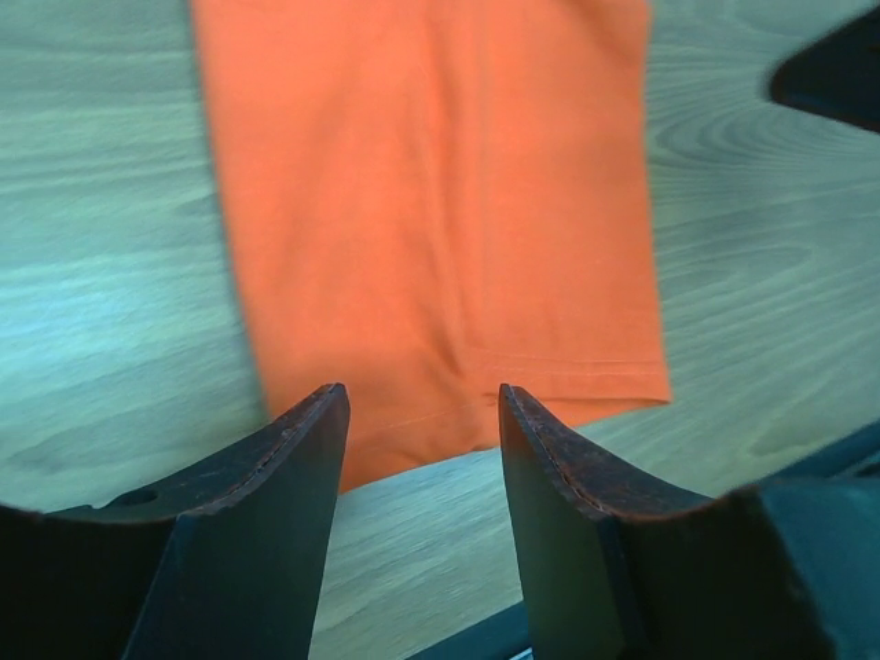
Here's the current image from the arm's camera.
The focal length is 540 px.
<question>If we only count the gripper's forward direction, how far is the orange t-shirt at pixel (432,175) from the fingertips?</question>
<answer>10.6 centimetres</answer>
